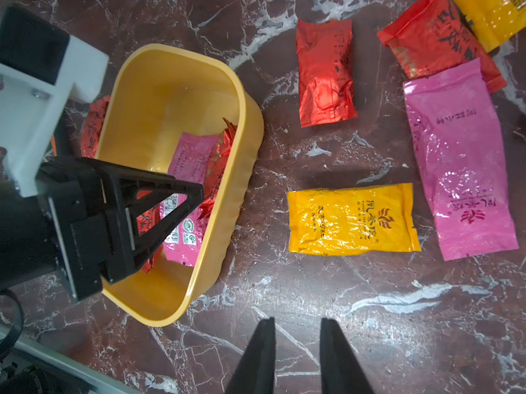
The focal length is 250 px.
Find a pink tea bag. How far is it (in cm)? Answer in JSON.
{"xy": [451, 114], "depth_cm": 19.1}
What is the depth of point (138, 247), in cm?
17.4
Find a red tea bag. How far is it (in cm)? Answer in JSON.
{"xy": [323, 40], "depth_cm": 23.7}
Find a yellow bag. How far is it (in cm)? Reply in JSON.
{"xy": [356, 221], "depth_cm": 21.6}
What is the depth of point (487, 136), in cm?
18.4
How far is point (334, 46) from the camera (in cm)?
23.1
